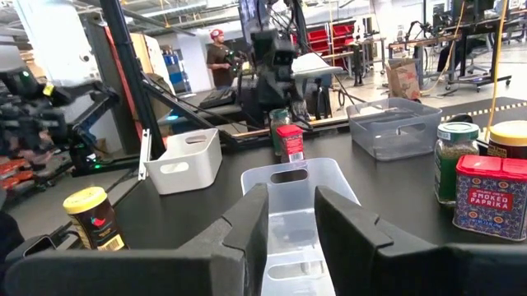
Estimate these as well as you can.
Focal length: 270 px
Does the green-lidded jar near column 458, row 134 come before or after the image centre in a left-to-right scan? After
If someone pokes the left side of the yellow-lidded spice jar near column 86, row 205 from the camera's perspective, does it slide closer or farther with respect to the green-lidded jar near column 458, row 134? Closer
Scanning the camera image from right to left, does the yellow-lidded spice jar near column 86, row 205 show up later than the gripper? Yes
